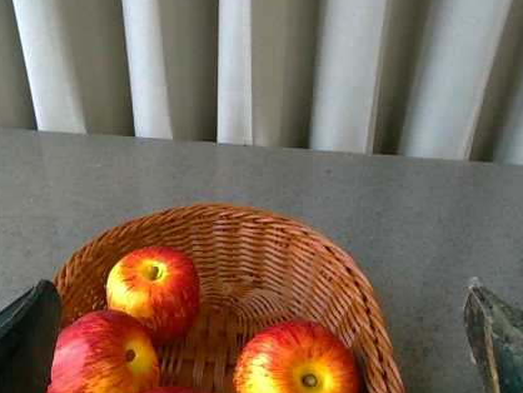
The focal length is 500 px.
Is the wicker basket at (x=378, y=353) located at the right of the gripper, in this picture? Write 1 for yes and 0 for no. 1
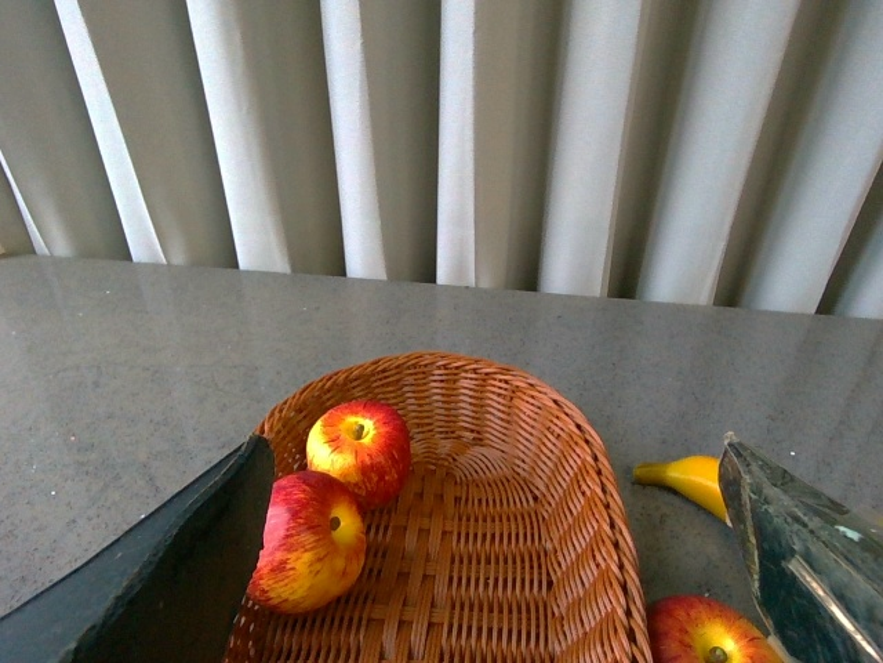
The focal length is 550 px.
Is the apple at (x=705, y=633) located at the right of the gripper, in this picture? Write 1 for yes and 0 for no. 1
